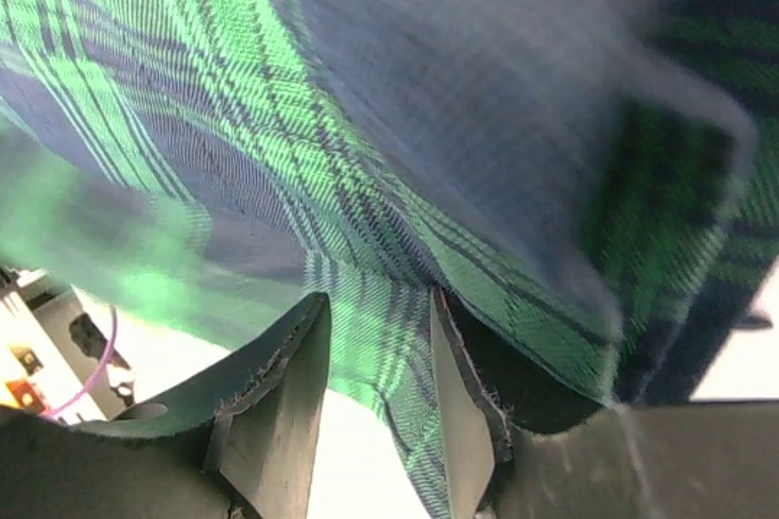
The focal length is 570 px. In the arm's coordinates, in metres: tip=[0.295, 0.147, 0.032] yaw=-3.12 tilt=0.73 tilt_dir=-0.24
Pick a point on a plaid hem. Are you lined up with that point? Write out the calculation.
Plaid hem: pixel (399, 311)
Going straight down, the gripper lands at: (387, 297)
Offset right in the image ≈ 0.004 m
Offset up in the image ≈ -0.002 m
Image right, in the arm's axes = (cos(yaw), sin(yaw)) = (cos(-3.12), sin(-3.12)) = (-1.000, -0.022)
Image up, in the arm's axes = (-sin(yaw), cos(yaw)) = (0.022, -1.000)
Move = offset right × image right + offset up × image up = 0.004 × (-1.000, -0.022) + (-0.002) × (0.022, -1.000) = (-0.004, 0.002) m
Goal = tip + move = (0.295, 0.147) + (-0.004, 0.002) = (0.291, 0.149) m
Distance to move = √((-0.004)² + 0.002²) = 0.004 m
Lined up (within 0.02 m)? 0.004 < 0.02, so yes
